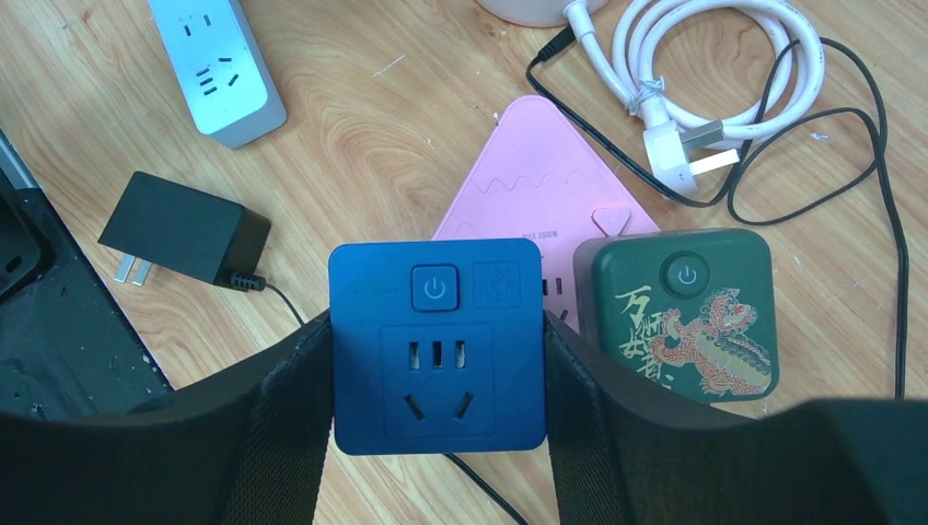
If a person described the pink triangular power strip located at x=543, y=194 as being to the left of the white power strip located at x=213, y=54 here, did they get it right?
No
If I tell someone to run a cable straight from the camera to one object, which needs less cable, the white power strip located at x=213, y=54 or the plug located at x=436, y=301?
The plug
Looking at this photo, which side of the pink triangular power strip located at x=543, y=194 holds the white power strip located at x=213, y=54, left or right?
Left
If the picture were mirrored top-to-bottom, would the white power strip located at x=213, y=54 then sit nearer the bottom edge than the plug located at x=436, y=301?
Yes
If a torch held at the camera lights two identical objects, which ends up lit more strongly, the plug located at x=436, y=301 or the pink triangular power strip located at x=543, y=194?
The plug
